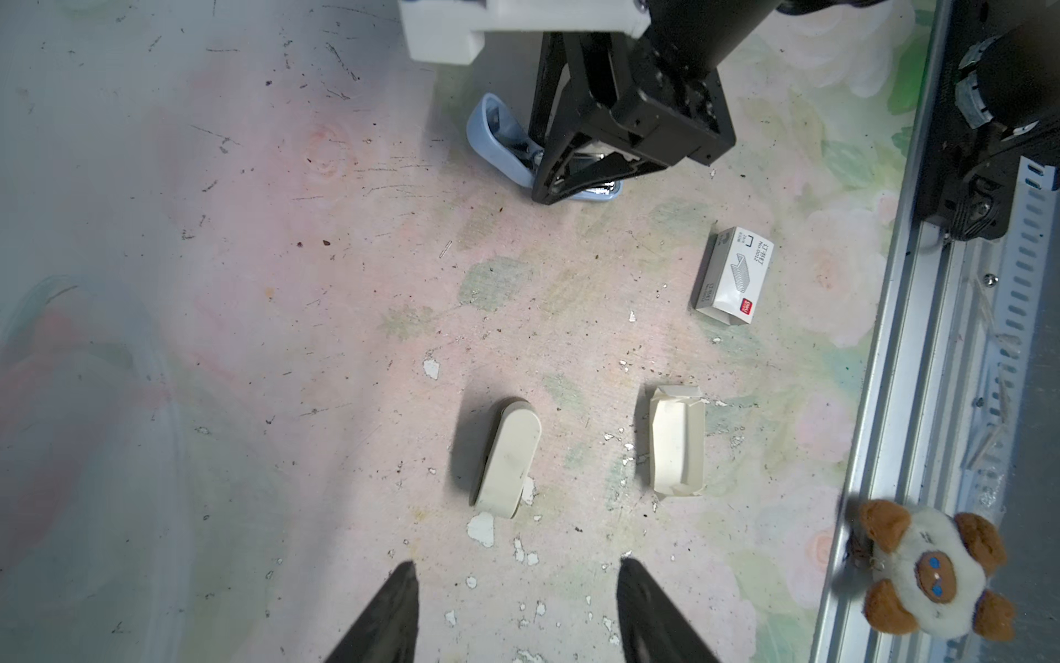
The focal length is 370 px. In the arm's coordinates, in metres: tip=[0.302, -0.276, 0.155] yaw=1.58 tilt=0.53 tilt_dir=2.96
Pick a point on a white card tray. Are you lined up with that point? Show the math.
White card tray: at (677, 442)
Going straight down, the gripper lands at: (489, 471)
Offset right in the picture: about 0.124 m
Offset up in the picture: about 0.009 m
Picture right, in the arm's axes = (cos(yaw), sin(yaw)) = (cos(1.58), sin(1.58)) = (-0.009, 1.000)
Picture up, in the arm's axes = (-sin(yaw), cos(yaw)) = (-1.000, -0.009)
Move = offset right * picture right + offset up * picture up = 0.124 * (-0.009, 1.000) + 0.009 * (-1.000, -0.009) = (-0.010, 0.124) m
New position = tip + move = (0.302, -0.276) + (-0.010, 0.124) = (0.292, -0.152) m
Distance to move = sqrt((-0.010)^2 + 0.124^2) = 0.124 m
Lined up (within 0.02 m)? 0.124 >= 0.02, so no
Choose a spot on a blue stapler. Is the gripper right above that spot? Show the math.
Blue stapler: at (501, 141)
Going straight down, the gripper lands at: (489, 471)
Offset right in the picture: about 0.007 m
Offset up in the picture: about 0.179 m
Picture right, in the arm's axes = (cos(yaw), sin(yaw)) = (cos(1.58), sin(1.58)) = (-0.009, 1.000)
Picture up, in the arm's axes = (-sin(yaw), cos(yaw)) = (-1.000, -0.009)
Move = offset right * picture right + offset up * picture up = 0.007 * (-0.009, 1.000) + 0.179 * (-1.000, -0.009) = (-0.179, 0.005) m
New position = tip + move = (0.302, -0.276) + (-0.179, 0.005) = (0.123, -0.271) m
Distance to move = sqrt((-0.179)^2 + 0.005^2) = 0.179 m
Lined up (within 0.02 m)? 0.179 >= 0.02, so no
